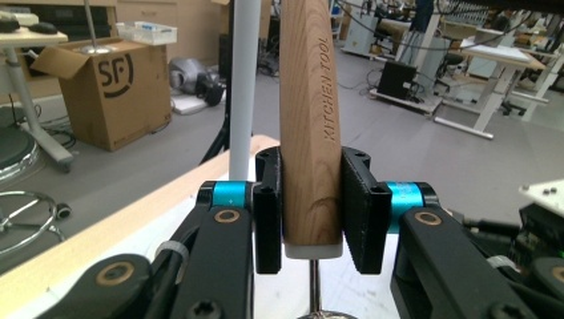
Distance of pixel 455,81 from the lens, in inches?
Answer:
around 139.6in
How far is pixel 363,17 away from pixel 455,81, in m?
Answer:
around 2.104m
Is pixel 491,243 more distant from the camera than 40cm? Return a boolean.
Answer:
false
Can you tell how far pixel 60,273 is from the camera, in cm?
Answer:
around 32.5cm
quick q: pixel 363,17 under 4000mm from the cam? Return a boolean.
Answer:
false
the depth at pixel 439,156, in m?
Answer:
around 2.103m
